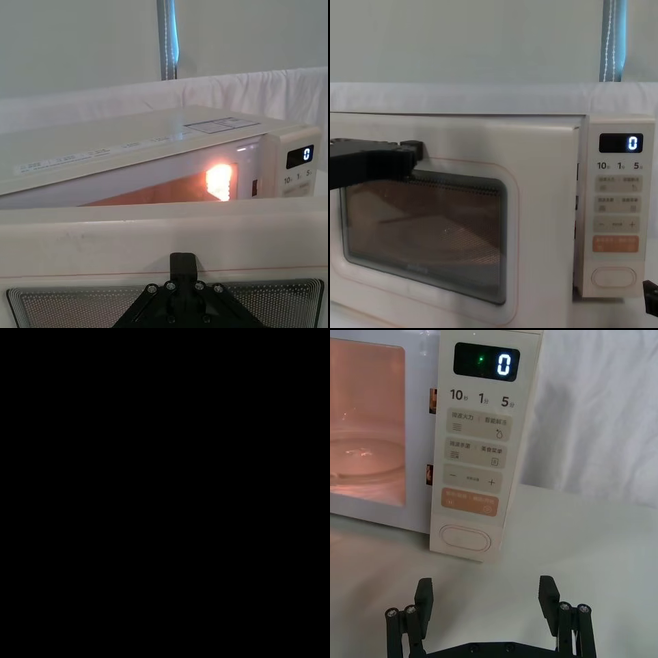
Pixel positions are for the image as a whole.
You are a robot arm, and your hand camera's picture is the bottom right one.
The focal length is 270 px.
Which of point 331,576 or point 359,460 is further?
point 359,460

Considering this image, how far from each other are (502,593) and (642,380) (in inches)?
19.29

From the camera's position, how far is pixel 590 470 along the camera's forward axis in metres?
0.610

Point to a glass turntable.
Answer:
[357, 456]

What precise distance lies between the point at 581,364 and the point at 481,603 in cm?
47.8

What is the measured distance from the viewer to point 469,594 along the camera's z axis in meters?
0.284

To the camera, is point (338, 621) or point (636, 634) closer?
point (338, 621)

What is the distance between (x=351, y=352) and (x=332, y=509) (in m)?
0.355

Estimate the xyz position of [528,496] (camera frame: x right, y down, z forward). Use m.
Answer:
(0.064, 0.004, 0.503)

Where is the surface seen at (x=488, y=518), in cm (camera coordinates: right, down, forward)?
(-0.6, 2.6, 28.2)

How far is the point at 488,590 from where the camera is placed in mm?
294

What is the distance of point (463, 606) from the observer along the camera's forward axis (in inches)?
10.64

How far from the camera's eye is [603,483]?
2.035 ft

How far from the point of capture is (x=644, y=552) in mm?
406

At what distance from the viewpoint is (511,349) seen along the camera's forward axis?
21.3 cm

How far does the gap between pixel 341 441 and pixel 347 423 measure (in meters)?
0.103

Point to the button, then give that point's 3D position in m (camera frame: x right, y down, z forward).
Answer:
(465,537), at (-0.032, 0.048, 0.296)

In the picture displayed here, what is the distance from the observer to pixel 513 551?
0.358 m

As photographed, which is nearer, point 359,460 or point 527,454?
point 359,460
